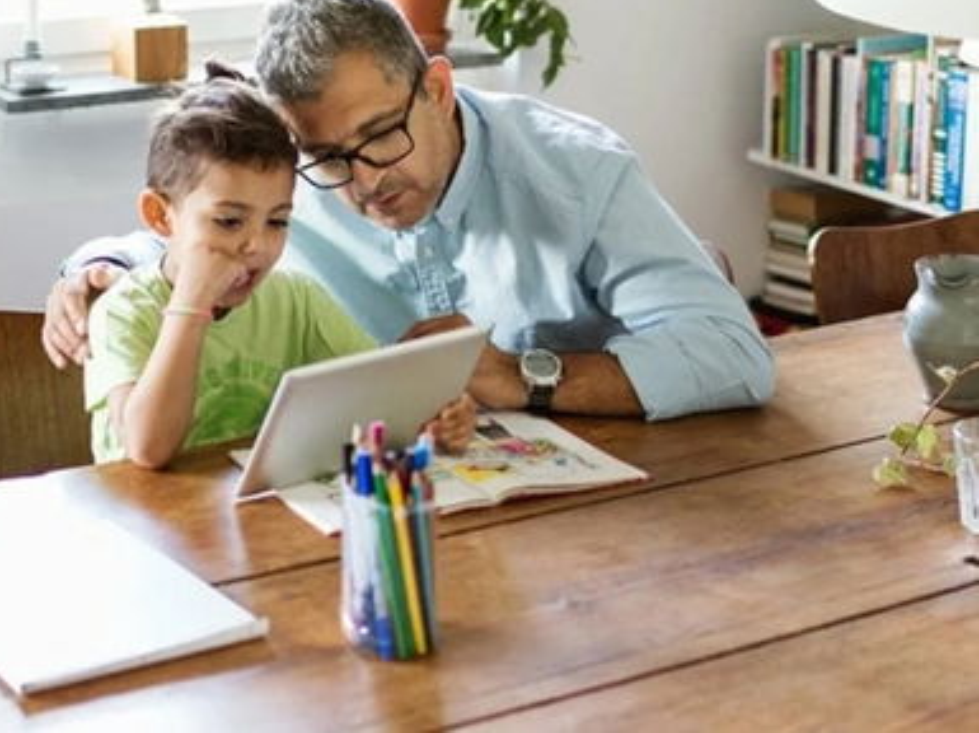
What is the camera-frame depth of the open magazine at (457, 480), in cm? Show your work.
Edge pixels: (281, 502), (596, 447)
True span across the view ≈ 33.5 cm
Apparent span = √((596 - 281)² + (502 - 447)²) = 320 px
Focal length ≈ 2290 px
Depth = focal length × true span / apparent span = 2290 × 33.5 / 320 = 239.7 cm
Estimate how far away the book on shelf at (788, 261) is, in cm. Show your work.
Edge pixels: (764, 263), (811, 263)
True span across the view ≈ 9.4 cm
Apparent span = 811 - 764 = 47 px
Depth = focal length × true span / apparent span = 2290 × 9.4 / 47 = 458.0 cm
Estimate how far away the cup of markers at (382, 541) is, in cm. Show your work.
Edge pixels: (381, 422), (386, 660)
True span across the view ≈ 20.2 cm
Apparent span = √((386 - 381)² + (660 - 422)²) = 238 px
Depth = focal length × true span / apparent span = 2290 × 20.2 / 238 = 194.4 cm
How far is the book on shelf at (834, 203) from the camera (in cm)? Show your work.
Edge pixels: (769, 203), (885, 211)
True span across the view ≈ 23.0 cm
Apparent span = √((885 - 769)² + (211 - 203)²) = 116 px
Depth = focal length × true span / apparent span = 2290 × 23.0 / 116 = 454.1 cm
